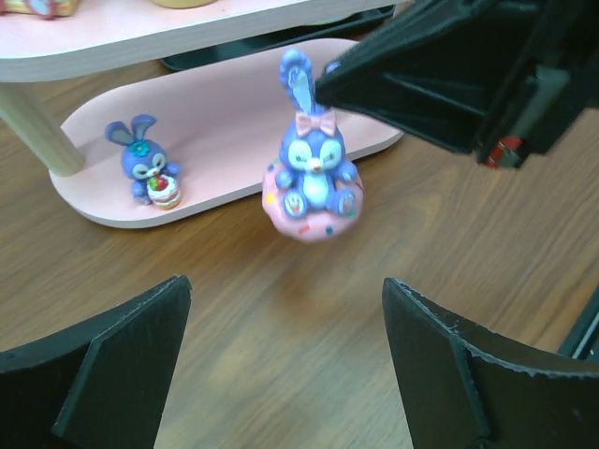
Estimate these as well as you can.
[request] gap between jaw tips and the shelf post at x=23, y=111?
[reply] about 26.5 centimetres
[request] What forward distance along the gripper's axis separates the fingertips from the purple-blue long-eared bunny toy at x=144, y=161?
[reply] about 15.5 centimetres
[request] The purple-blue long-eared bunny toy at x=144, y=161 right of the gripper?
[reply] no
